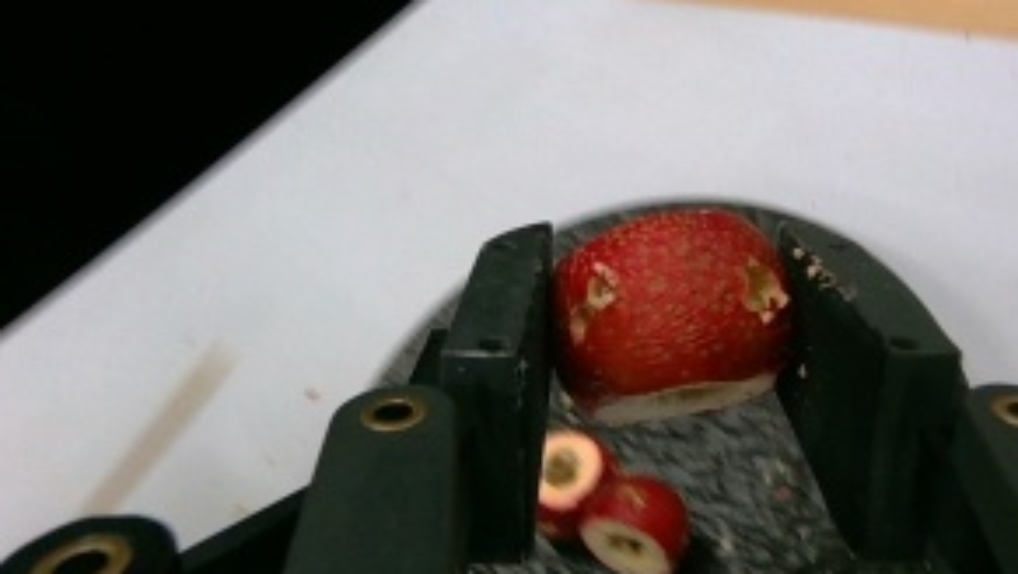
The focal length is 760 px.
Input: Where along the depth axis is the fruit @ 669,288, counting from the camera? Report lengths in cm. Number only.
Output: 8.6
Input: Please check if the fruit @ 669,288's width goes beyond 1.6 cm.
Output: Yes.
